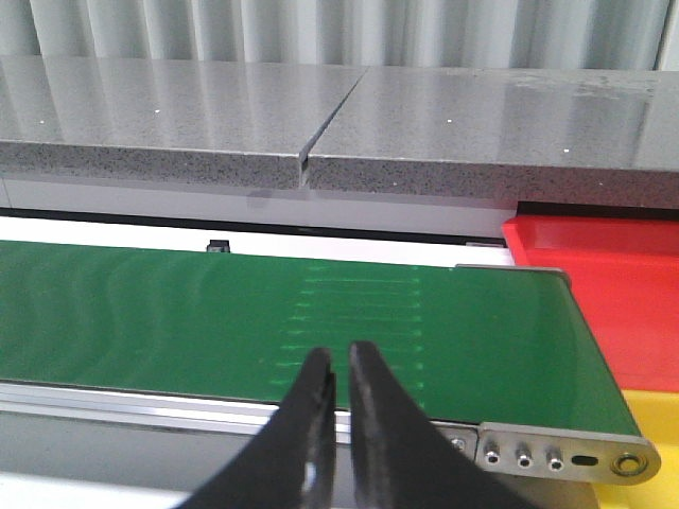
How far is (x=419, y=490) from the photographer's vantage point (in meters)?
0.062

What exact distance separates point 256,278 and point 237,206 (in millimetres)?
238

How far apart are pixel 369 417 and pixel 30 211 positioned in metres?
0.675

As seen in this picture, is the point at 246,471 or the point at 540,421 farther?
the point at 540,421

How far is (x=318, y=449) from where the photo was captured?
7.4cm

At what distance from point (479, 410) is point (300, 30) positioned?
0.939 m

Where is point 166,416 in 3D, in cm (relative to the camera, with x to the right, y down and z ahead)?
(-8.7, 8.9, 27.0)

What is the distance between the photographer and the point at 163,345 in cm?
30.1

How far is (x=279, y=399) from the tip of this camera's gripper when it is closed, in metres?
0.158

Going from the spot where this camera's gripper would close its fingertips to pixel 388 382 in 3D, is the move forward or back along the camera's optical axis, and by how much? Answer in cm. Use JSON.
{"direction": "back", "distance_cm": 2.3}

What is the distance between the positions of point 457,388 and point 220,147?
0.380 meters

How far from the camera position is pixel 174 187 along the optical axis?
23.02 inches

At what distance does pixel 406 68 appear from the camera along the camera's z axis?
1.051 m

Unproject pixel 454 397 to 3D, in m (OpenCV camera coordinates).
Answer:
(0.060, 0.078, 0.265)

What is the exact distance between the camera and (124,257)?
15.33 inches

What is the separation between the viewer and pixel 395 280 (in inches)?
14.35

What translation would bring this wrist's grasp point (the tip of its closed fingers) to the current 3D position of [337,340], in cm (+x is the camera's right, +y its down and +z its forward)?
(-0.2, 2.6, 18.8)

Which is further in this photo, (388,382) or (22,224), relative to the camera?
(22,224)

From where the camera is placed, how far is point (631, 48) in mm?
1008

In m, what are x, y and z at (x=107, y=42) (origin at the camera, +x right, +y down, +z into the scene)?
(-0.485, -0.423, 1.117)

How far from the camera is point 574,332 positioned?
0.315m

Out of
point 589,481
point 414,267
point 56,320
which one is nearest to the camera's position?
point 589,481

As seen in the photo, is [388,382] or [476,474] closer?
[476,474]

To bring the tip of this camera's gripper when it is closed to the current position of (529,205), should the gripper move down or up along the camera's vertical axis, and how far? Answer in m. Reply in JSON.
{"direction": "up", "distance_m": 0.070}

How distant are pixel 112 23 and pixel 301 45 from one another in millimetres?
407

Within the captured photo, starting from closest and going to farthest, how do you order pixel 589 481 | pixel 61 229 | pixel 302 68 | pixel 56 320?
1. pixel 589 481
2. pixel 56 320
3. pixel 61 229
4. pixel 302 68

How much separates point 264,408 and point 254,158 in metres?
0.330
